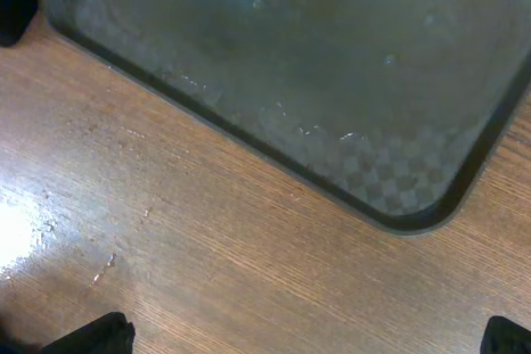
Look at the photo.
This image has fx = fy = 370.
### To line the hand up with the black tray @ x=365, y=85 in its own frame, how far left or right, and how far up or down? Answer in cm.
right: 4.9 and up: 2.9

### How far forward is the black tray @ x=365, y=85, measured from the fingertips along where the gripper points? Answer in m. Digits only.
0.249

